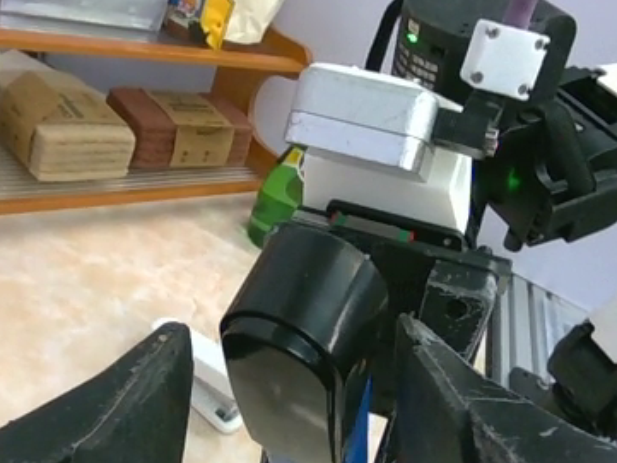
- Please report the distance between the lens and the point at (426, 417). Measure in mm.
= 109
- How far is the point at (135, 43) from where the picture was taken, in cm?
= 63.2
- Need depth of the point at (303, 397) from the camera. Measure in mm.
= 127
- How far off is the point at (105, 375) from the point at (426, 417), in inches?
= 2.1
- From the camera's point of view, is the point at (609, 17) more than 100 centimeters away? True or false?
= false
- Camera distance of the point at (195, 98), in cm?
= 80.5
